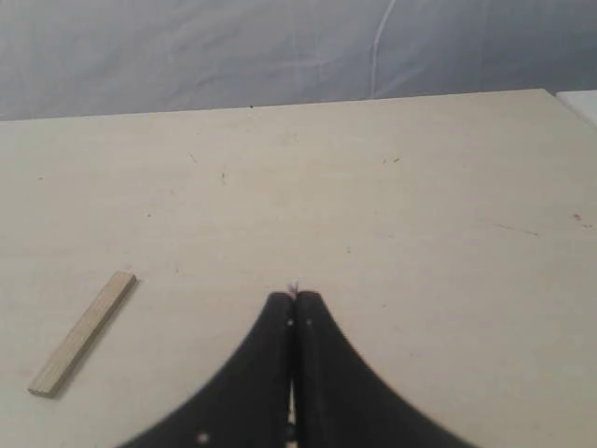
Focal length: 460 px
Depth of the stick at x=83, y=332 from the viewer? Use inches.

About 13.5in.

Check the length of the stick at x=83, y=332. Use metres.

0.113m or so.

